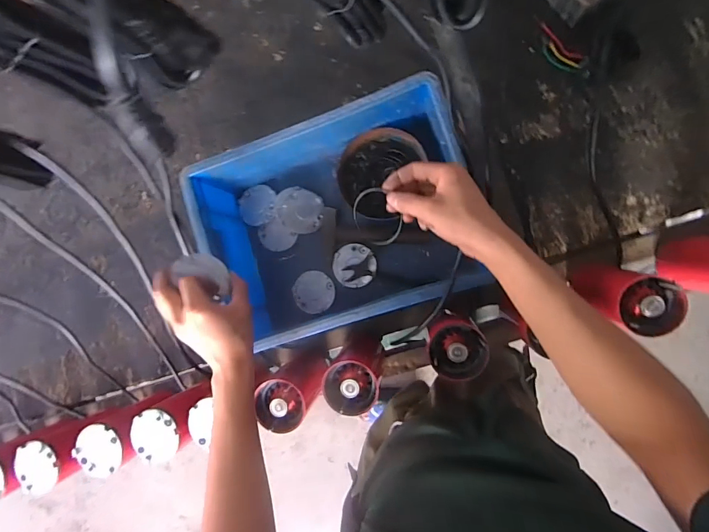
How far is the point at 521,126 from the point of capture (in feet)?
2.173

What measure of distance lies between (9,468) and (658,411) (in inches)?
34.50

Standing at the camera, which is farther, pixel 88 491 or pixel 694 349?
pixel 88 491

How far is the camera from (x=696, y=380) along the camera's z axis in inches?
52.38

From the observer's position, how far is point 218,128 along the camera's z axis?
0.744m

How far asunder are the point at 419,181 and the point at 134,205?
60.4 cm

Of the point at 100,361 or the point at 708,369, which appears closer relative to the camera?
the point at 100,361

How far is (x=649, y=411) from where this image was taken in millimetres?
350

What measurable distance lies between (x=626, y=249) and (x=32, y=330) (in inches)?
43.89

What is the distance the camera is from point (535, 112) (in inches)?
25.80

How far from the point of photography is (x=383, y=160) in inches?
26.25

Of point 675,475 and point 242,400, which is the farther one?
point 242,400

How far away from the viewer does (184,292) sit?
0.471m

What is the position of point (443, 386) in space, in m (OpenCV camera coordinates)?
(0.153, 0.207, 0.685)

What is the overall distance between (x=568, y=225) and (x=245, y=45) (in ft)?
2.188

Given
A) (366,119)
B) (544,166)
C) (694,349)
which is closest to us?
(366,119)

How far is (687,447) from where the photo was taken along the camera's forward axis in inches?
13.13

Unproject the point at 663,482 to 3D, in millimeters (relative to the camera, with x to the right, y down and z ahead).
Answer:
(266, 186, 342)

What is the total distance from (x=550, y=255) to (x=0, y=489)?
0.965 metres

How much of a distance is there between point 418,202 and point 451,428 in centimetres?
31.6

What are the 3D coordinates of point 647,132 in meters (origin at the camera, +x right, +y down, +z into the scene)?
(0.466, -0.213, 0.632)

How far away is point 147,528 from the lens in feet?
5.626

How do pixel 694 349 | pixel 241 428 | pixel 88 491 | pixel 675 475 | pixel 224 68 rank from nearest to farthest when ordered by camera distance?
pixel 675 475 < pixel 241 428 < pixel 224 68 < pixel 694 349 < pixel 88 491
